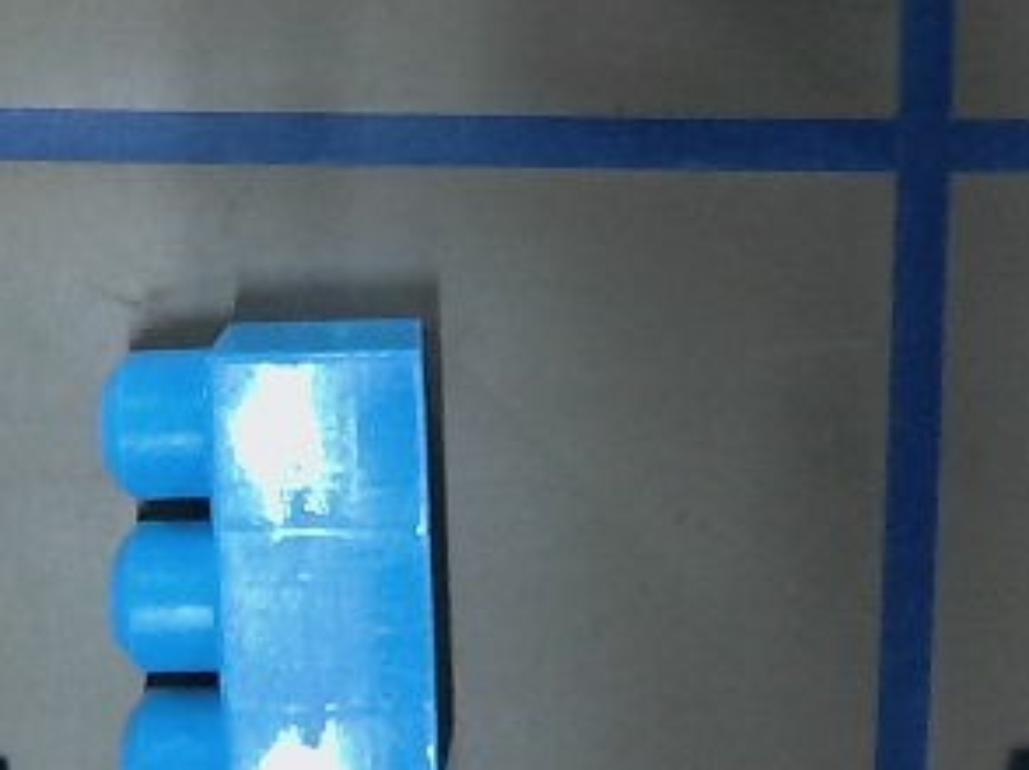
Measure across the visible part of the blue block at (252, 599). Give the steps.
Actual span: about 5.8 cm
Endpoints: (112, 605), (437, 592)
Span in pixels = sqrt((437 - 112)^2 + (605 - 592)^2) = 325 px
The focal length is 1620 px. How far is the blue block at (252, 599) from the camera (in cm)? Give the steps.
Distance from the camera = focal length * actual span / span in pixels = 1620 * 5.8 / 325 = 28.9 cm
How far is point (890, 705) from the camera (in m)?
0.313
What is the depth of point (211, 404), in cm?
27.5
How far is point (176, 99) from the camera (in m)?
0.303
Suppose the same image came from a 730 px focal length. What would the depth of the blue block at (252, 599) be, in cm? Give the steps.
Distance from the camera = focal length * actual span / span in pixels = 730 * 5.8 / 325 = 13.0 cm
